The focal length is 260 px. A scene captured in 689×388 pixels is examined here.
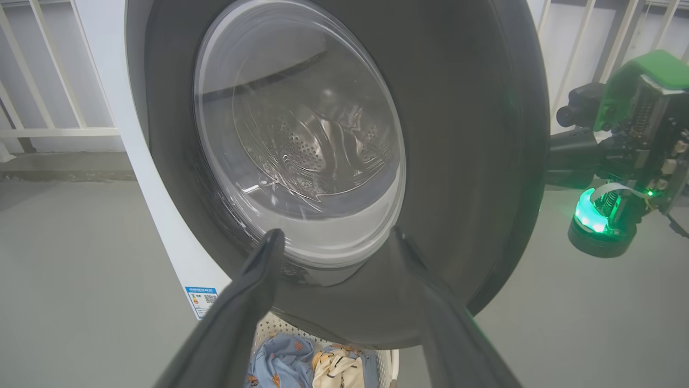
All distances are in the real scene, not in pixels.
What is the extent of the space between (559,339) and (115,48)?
939 mm

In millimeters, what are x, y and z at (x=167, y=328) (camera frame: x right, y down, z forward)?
(-389, 313, 579)

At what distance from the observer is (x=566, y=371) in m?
0.497

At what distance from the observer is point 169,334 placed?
565 millimetres

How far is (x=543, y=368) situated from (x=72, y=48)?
5.728 ft

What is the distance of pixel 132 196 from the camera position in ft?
3.552

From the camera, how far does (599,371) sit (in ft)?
1.622

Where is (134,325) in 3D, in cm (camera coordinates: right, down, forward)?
(-47.0, 31.0, 58.2)

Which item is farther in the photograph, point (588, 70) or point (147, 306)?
point (588, 70)

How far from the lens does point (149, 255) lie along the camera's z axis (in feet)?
2.572

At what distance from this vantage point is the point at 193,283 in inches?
20.68

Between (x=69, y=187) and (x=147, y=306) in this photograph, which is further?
(x=69, y=187)

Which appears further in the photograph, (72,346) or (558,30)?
(558,30)

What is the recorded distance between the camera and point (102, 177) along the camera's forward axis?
1.147 metres

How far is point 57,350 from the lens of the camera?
20.55 inches

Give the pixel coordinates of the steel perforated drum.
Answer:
(301, 146)

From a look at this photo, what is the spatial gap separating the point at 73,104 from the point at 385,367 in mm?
1508

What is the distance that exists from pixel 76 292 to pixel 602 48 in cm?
200.9
